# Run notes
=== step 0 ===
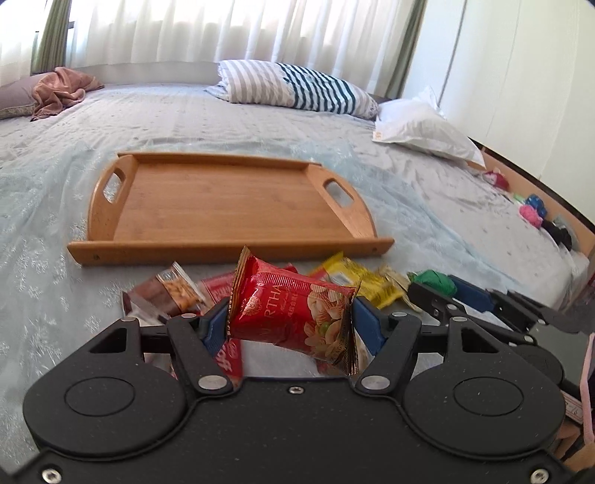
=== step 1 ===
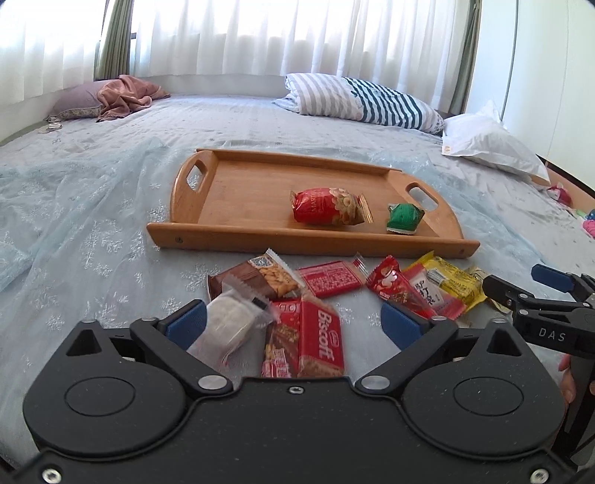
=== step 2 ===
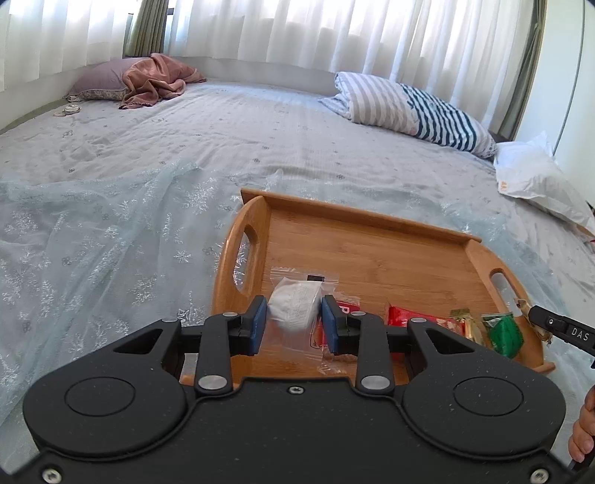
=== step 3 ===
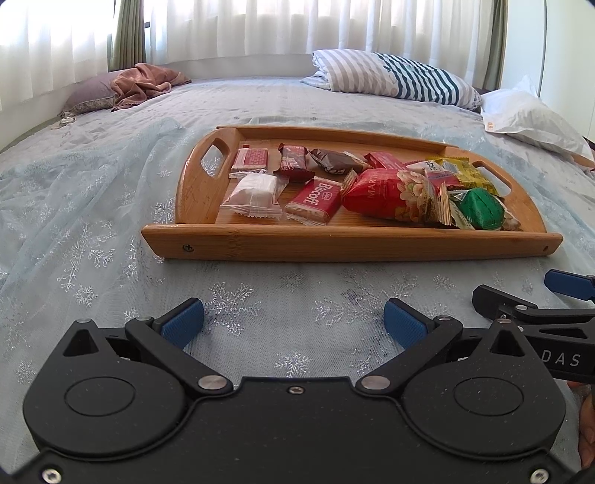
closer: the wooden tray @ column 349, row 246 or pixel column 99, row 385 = pixel column 99, row 385
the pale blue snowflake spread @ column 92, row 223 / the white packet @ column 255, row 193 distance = 5.8 inches
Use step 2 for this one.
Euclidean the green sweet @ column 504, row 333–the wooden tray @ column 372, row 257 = 6.9 inches
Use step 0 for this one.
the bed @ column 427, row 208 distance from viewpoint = 20.1 inches
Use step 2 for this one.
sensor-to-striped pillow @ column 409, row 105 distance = 41.3 inches
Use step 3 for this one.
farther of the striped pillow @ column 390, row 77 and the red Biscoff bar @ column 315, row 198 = the striped pillow
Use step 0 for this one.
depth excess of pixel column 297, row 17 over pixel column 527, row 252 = 31.9 inches
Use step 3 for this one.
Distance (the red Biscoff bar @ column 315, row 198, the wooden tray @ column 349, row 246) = 2.5 inches
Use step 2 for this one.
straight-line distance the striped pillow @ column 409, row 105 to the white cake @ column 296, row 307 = 47.1 inches
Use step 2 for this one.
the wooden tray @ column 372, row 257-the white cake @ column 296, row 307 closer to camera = the white cake
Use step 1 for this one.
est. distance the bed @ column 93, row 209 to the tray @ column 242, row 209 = 7.2 inches
